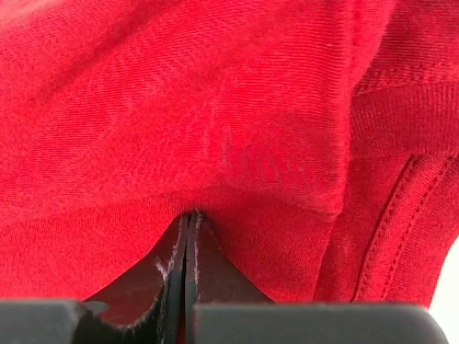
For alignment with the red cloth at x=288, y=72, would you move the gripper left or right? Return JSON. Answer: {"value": "right"}
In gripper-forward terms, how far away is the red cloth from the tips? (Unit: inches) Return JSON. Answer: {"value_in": 0.6}
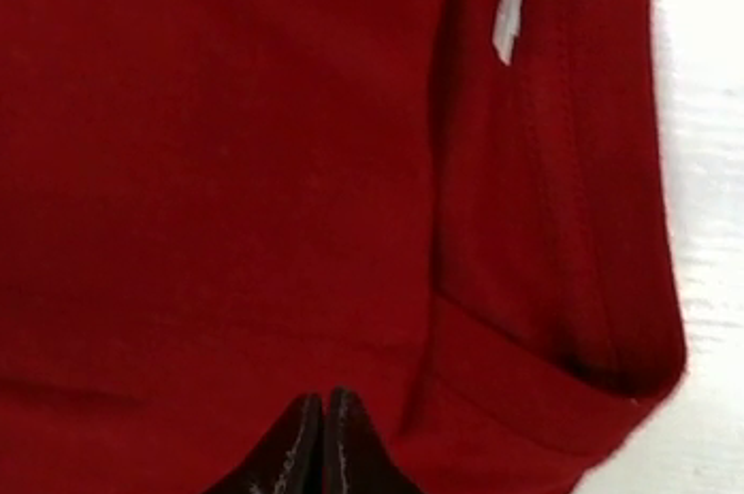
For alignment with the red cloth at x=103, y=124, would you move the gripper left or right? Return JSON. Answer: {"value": "left"}
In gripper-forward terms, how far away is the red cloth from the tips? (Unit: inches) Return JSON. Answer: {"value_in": 2.9}
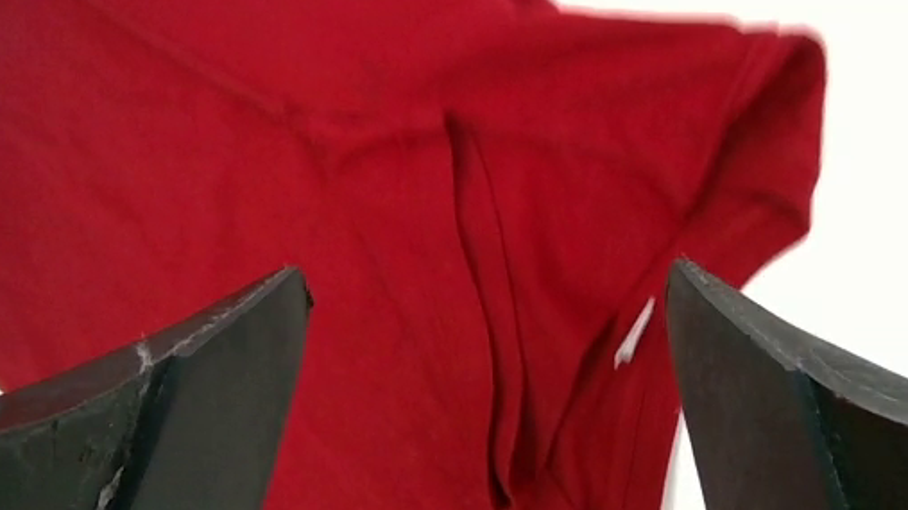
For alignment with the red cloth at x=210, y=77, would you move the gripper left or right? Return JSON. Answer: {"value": "left"}
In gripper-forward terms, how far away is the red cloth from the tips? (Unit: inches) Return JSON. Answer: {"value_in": 9.1}
